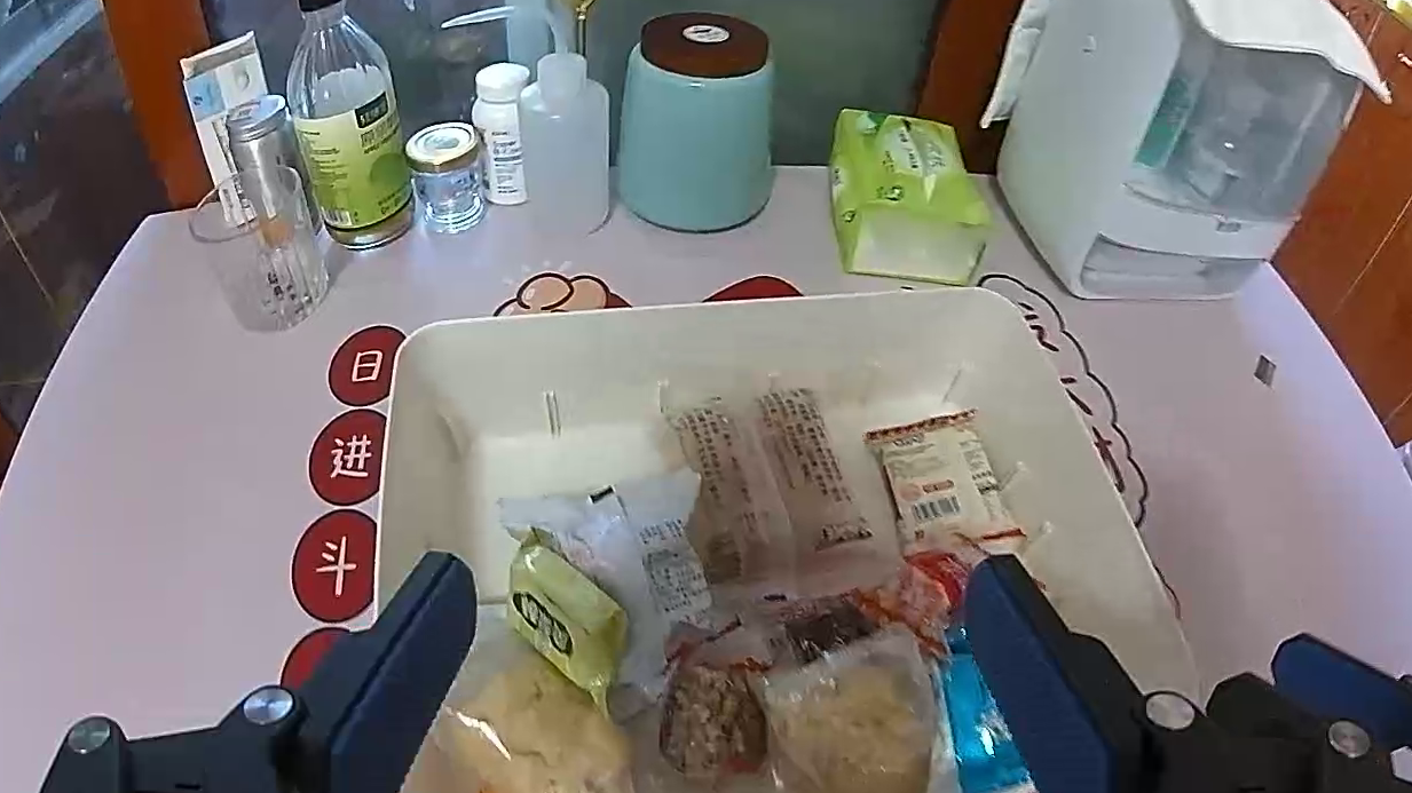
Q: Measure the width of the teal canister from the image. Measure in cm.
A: ~10 cm
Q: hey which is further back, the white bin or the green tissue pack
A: The green tissue pack
